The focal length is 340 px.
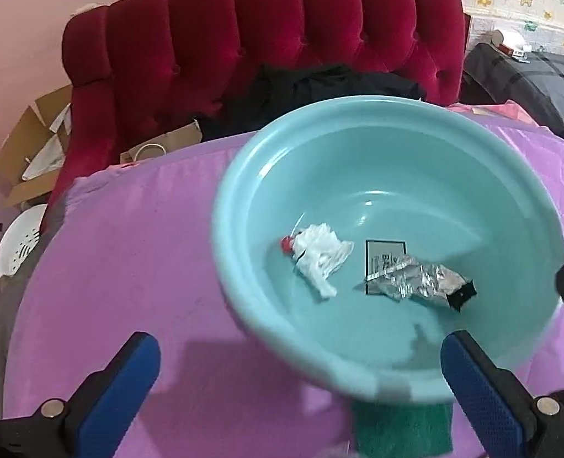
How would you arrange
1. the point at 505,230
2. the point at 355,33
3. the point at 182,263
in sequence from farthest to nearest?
the point at 355,33 → the point at 182,263 → the point at 505,230

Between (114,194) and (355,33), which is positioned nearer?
(114,194)

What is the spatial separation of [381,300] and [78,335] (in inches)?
11.08

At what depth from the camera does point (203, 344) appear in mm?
266

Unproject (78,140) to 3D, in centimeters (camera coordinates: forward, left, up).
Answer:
(79.8, 56.5, 24.6)

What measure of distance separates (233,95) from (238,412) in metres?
0.853

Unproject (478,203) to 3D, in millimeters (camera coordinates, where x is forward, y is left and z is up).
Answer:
(285, -187, 25)

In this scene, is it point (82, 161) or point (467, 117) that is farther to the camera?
point (82, 161)

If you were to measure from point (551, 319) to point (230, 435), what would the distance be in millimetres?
237

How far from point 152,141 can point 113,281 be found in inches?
25.53

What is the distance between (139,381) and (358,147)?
28.6 cm

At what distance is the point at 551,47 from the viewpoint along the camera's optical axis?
39.03 inches

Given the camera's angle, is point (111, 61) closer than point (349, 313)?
No

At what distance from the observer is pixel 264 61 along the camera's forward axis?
0.855 metres

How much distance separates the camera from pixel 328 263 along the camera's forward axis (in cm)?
26.9

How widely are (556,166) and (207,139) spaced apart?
71.7 cm

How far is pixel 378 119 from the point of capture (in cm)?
30.8

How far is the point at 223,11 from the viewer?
30.02 inches

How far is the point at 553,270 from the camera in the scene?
181mm

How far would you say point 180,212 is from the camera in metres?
0.353

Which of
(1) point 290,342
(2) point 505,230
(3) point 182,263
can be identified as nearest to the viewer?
(1) point 290,342

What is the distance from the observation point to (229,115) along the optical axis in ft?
2.719

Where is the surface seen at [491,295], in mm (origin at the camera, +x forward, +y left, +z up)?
(245, -177, -55)
